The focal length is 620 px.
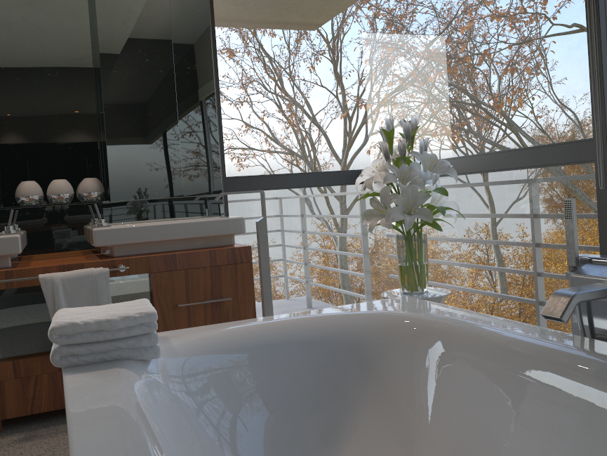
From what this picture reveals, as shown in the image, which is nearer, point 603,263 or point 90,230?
point 603,263

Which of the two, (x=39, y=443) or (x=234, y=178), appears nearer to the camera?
(x=39, y=443)

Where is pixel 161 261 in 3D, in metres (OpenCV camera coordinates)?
(-0.68, 0.16, 3.00)

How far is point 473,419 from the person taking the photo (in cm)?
179

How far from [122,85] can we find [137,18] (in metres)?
0.38

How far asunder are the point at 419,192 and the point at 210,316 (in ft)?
3.89

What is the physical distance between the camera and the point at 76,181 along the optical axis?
11.4 feet

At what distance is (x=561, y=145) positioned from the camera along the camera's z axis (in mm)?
2488

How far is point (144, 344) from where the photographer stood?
1829 millimetres

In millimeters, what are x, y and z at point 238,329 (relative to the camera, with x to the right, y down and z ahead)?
(-225, 350, 2157)

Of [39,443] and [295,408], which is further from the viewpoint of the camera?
[39,443]

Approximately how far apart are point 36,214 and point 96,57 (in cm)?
94

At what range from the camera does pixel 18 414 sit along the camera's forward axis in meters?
2.78

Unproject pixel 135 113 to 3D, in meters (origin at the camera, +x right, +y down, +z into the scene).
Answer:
(-0.92, -0.62, 3.37)

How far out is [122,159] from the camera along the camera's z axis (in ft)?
11.0

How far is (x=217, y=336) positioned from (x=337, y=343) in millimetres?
421

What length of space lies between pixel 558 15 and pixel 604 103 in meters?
2.33

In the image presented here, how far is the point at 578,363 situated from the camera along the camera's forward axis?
153 cm

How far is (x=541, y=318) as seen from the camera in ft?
19.5

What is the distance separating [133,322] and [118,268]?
1.13 metres

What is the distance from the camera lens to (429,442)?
6.25 feet

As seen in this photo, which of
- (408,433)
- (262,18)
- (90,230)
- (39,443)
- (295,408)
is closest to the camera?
(408,433)

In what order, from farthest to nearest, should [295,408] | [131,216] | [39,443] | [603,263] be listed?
[131,216] > [39,443] > [295,408] > [603,263]
